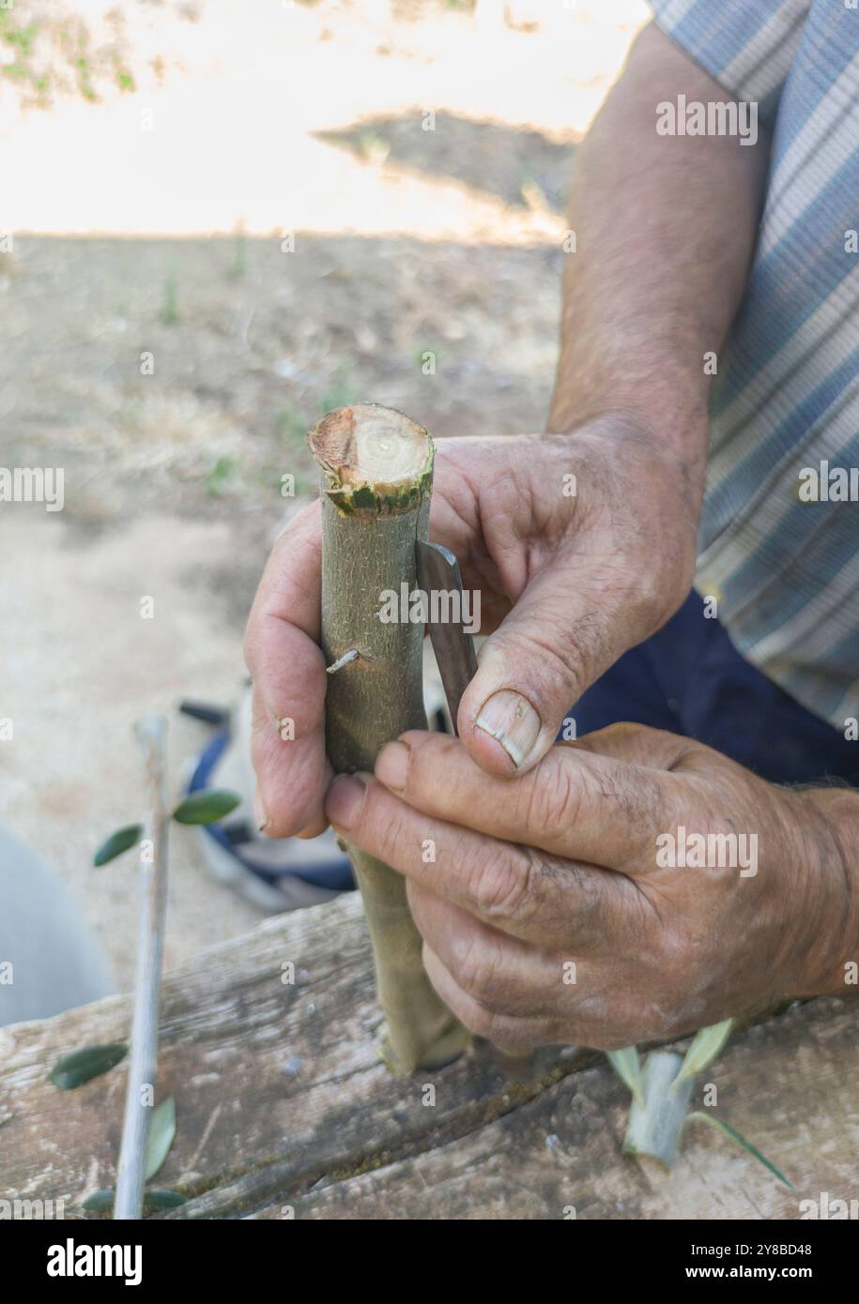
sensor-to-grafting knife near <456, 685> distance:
20.9 inches
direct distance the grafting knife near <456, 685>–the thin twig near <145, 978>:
6.3 inches
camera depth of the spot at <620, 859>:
21.4 inches
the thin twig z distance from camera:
23.4 inches
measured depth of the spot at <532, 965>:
21.8 inches
